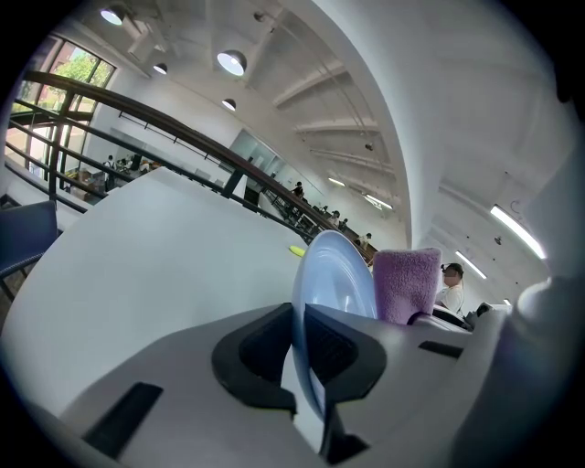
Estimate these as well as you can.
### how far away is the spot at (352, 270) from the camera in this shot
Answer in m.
0.211 meters.

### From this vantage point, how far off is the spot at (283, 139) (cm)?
576.9 centimeters.

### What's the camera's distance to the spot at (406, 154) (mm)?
1227 millimeters.

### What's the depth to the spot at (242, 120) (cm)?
459.0 centimeters.

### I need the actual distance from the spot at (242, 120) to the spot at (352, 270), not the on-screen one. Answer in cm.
695.8 centimeters.

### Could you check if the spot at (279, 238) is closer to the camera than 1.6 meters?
Yes.

